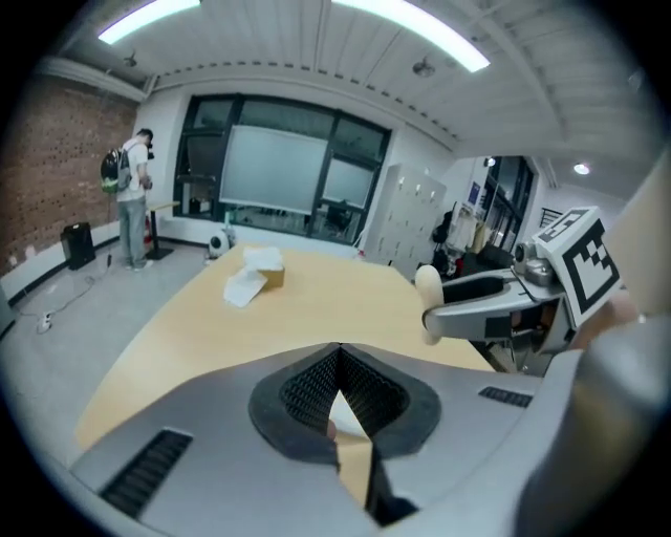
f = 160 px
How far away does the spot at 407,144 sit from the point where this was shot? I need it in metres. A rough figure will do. 2.01 m
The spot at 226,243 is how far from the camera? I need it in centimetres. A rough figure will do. 193 cm
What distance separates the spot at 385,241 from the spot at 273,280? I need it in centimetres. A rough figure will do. 194 cm
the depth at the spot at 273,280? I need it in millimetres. 482 mm
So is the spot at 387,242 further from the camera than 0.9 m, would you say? yep
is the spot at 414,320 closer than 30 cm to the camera nope
